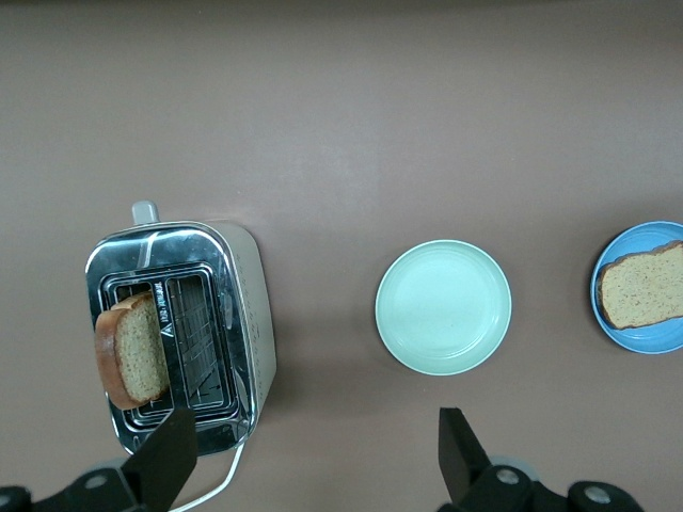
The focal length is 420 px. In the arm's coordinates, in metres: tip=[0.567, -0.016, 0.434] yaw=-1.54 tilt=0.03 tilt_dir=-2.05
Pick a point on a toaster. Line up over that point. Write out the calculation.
Toaster: pixel (200, 269)
Going straight down, the gripper lands at: (329, 271)
Error right in the picture ≈ -0.128 m
Error up in the picture ≈ 0.029 m
Picture right, in the arm's axes = (cos(yaw), sin(yaw)) = (cos(-1.54), sin(-1.54)) = (0.031, -1.000)
Picture up, in the arm's axes = (-sin(yaw), cos(yaw)) = (1.000, 0.031)
Move = error right × picture right + error up × picture up = -0.128 × (0.031, -1.000) + 0.029 × (1.000, 0.031) = (0.025, 0.129) m
Goal = tip + move = (0.567, -0.016) + (0.025, 0.129) = (0.592, 0.113) m
Distance to move = √(0.025² + 0.129²) = 0.131 m
Lined up to begin with (within 0.02 m)? 0.131 ≥ 0.02, so no
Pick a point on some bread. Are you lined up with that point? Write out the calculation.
Bread: pixel (131, 362)
Going straight down, the gripper lands at: (329, 271)
Error right in the picture ≈ -0.188 m
Error up in the picture ≈ -0.055 m
Picture right, in the arm's axes = (cos(yaw), sin(yaw)) = (cos(-1.54), sin(-1.54)) = (0.031, -1.000)
Picture up, in the arm's axes = (-sin(yaw), cos(yaw)) = (1.000, 0.031)
Move = error right × picture right + error up × picture up = -0.188 × (0.031, -1.000) + (-0.055) × (1.000, 0.031) = (-0.061, 0.186) m
Goal = tip + move = (0.567, -0.016) + (-0.061, 0.186) = (0.506, 0.170) m
Distance to move = √((-0.061)² + 0.186²) = 0.196 m
Lined up (within 0.02 m)? 0.196 ≥ 0.02, so no
